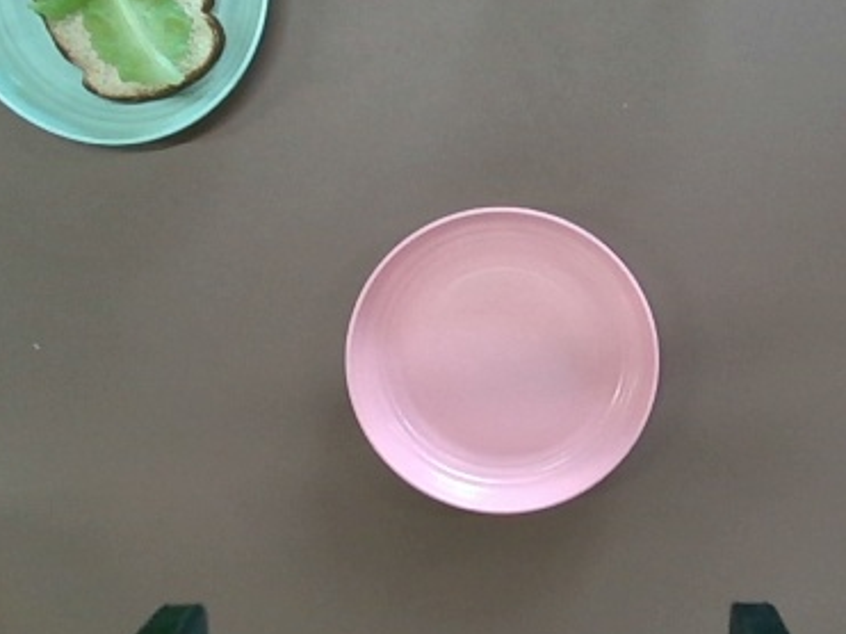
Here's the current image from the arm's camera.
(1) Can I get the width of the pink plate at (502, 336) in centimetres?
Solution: 19.6
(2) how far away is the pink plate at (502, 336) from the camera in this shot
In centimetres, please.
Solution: 57.7
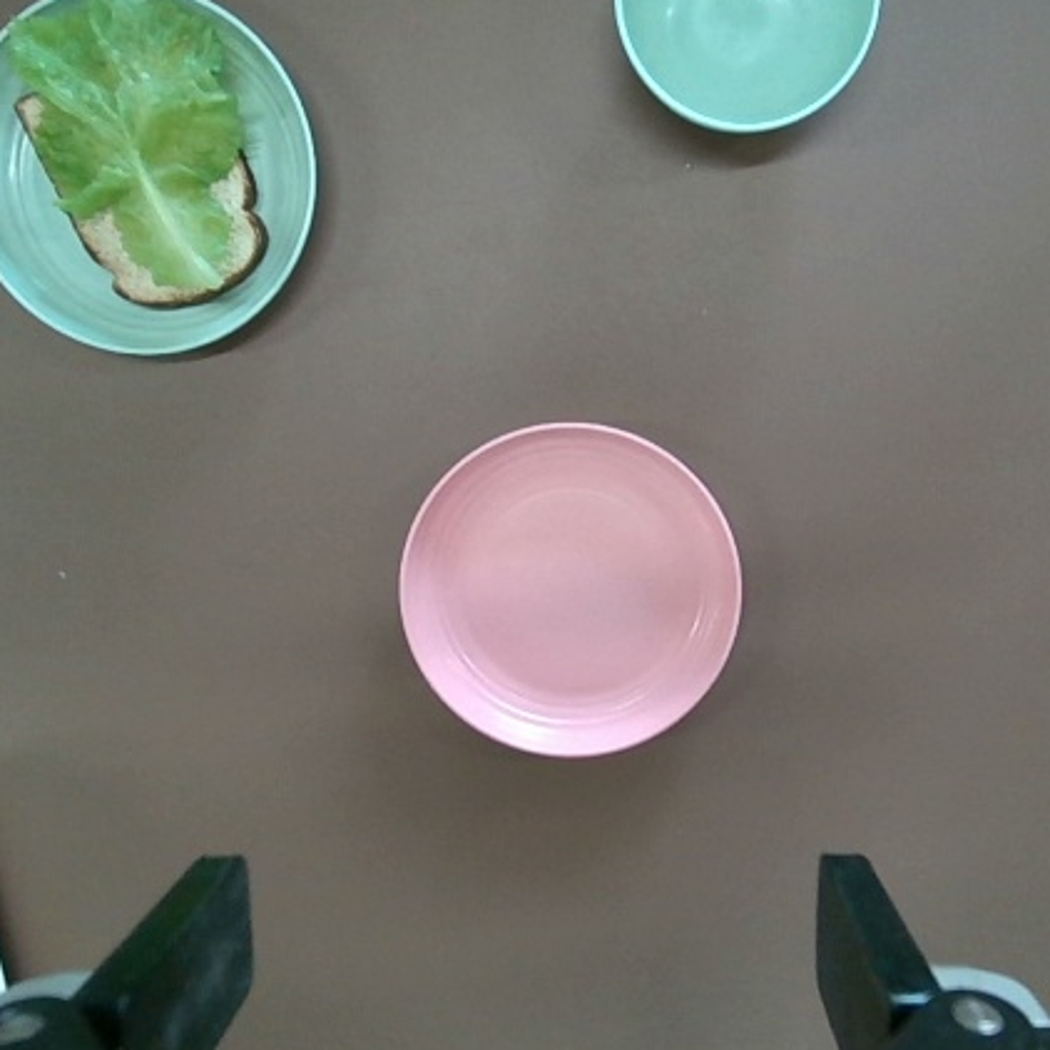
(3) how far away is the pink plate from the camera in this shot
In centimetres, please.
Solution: 57.7
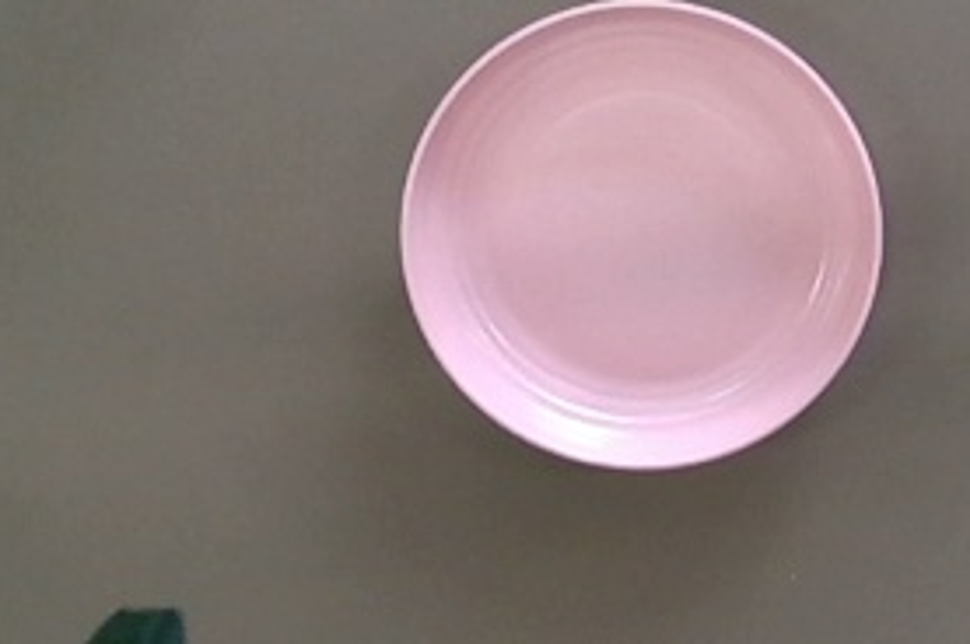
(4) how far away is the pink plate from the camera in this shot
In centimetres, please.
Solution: 57.8
